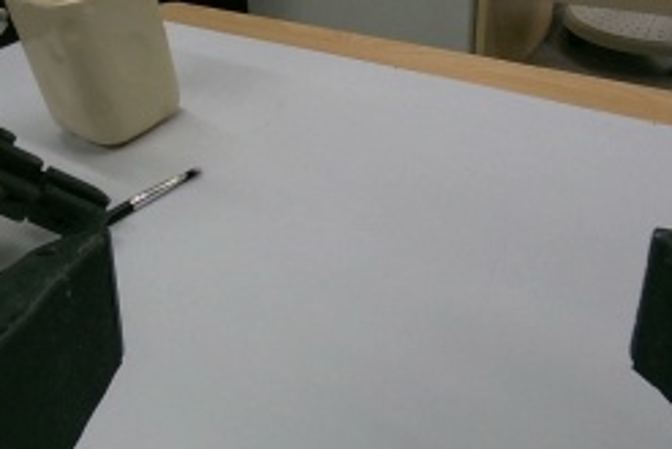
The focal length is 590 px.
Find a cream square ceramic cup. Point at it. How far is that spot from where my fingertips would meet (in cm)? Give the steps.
Where the fingertips would meet: at (369, 262), depth ≈ 11.2 cm
Cream square ceramic cup: at (85, 9), depth ≈ 36.5 cm
Forward = object depth - fingertip depth = 36.5 - 11.2 = 25.3 cm
Right of the fingertips ≈ -15.5 cm
Down from the fingertips ≈ -13.8 cm
Total distance = √(forward² + right² + down²) = √(25.3² + (-15.5)² + (-13.8)²) = 32.7 cm
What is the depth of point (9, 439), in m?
0.065
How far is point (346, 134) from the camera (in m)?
0.414
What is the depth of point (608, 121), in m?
0.400
